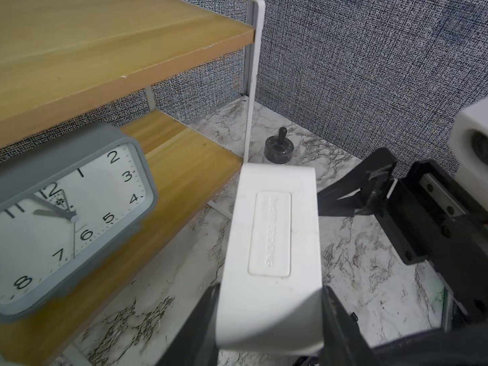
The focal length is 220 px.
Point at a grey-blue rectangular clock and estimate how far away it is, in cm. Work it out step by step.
Pixel: (34, 220)
Opposite edges: (11, 158), (69, 289)
Apparent size = √((69 − 11)² + (289 − 158)²) = 143 px
True size ≈ 11.5 cm
Distance from the camera = focal length × true size ÷ apparent size = 220 × 11.5 ÷ 143 = 17.7 cm
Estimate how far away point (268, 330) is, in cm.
8.0
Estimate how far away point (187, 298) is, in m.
0.35
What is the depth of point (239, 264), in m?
0.09
